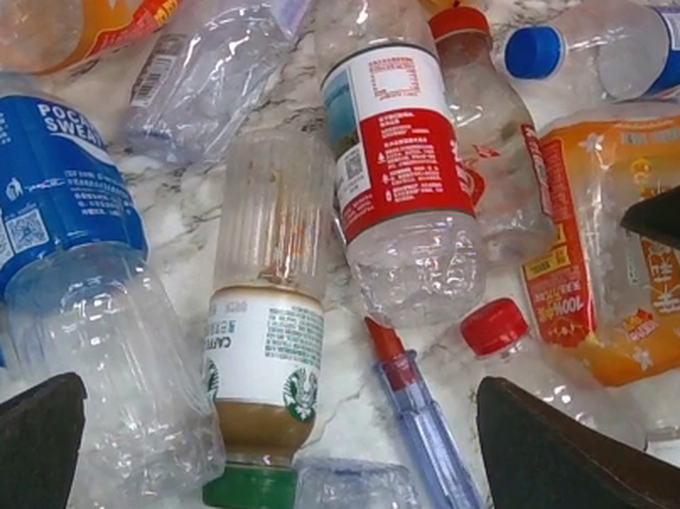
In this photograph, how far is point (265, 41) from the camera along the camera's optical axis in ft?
1.131

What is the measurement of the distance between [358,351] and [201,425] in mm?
107

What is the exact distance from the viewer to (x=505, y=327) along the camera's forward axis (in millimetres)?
337

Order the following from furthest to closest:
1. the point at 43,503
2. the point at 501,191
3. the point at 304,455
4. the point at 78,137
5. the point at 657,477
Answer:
1. the point at 501,191
2. the point at 304,455
3. the point at 78,137
4. the point at 43,503
5. the point at 657,477

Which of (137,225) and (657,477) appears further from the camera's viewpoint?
(137,225)

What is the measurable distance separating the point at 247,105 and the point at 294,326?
0.134m

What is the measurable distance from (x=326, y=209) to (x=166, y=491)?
0.467ft

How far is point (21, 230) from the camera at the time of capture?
239 millimetres

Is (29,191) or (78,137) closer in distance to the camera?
(29,191)

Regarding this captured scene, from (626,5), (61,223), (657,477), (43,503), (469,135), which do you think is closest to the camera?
(657,477)

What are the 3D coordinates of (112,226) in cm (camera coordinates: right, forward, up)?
(-8.9, 25.5, 1.1)

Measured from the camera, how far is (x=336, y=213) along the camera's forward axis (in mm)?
315

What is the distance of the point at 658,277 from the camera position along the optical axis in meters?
0.363

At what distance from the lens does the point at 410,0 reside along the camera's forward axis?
395mm

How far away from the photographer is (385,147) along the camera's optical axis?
0.997 ft

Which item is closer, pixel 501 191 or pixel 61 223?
pixel 61 223

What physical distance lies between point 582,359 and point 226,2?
0.267 metres

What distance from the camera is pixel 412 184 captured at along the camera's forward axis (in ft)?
0.974

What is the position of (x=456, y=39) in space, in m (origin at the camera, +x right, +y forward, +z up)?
(0.066, 0.389, 0.122)

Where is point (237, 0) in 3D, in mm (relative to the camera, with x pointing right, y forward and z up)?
(-52, 341, 127)

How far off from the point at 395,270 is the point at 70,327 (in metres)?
0.139

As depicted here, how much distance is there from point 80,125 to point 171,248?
0.074 m

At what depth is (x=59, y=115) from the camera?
0.266 meters
